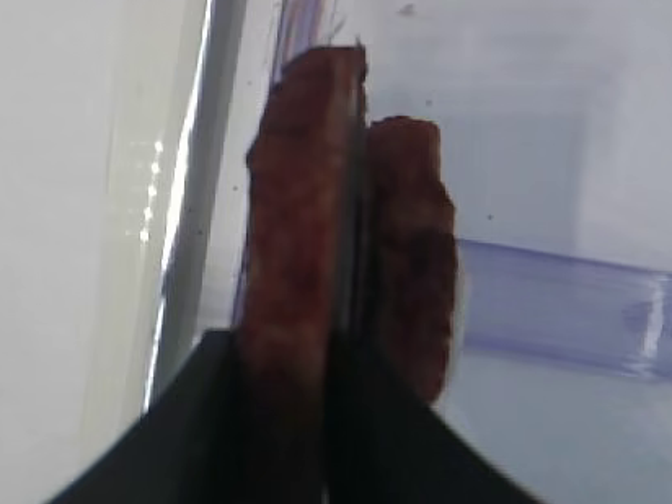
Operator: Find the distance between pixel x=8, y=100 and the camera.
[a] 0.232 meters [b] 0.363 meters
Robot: a
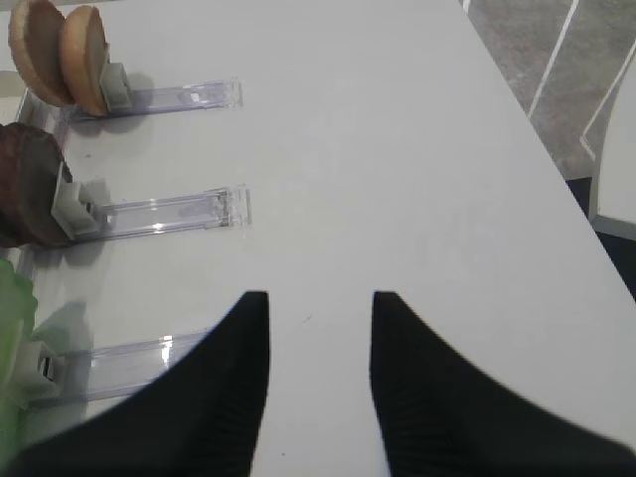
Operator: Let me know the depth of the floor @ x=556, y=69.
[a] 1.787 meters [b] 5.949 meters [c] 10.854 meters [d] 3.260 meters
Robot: a
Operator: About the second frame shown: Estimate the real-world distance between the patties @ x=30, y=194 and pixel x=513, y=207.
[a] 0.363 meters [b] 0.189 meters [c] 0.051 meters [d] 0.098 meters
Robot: a
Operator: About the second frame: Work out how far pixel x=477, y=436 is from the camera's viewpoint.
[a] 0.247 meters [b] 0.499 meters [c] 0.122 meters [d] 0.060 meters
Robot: d
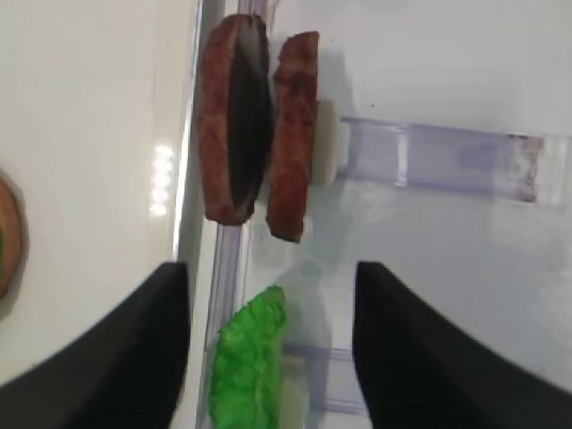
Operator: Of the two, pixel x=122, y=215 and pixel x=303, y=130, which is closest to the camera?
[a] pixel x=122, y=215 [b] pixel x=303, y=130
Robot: b
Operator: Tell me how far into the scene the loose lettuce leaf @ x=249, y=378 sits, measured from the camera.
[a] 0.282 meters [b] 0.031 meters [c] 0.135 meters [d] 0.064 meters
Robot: a
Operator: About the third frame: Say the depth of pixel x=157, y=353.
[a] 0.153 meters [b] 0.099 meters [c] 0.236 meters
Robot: b
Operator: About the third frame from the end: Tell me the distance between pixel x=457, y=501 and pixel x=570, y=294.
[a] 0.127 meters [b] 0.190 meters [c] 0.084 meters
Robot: b
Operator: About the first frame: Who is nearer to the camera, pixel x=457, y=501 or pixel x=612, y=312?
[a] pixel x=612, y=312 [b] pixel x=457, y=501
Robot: b
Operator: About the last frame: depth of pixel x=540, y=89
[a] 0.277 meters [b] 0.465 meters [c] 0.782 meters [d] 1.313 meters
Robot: a
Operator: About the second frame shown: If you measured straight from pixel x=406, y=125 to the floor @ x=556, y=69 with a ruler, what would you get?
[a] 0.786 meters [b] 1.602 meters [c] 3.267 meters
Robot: b
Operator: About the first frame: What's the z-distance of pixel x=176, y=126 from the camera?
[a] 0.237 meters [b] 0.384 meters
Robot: a
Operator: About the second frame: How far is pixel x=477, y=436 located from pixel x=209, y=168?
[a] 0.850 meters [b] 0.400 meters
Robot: b
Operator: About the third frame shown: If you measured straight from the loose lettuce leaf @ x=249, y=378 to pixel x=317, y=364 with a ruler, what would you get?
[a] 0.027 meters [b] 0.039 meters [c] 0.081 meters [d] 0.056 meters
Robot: b
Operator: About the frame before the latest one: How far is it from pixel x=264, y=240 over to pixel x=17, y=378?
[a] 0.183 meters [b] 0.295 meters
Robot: a
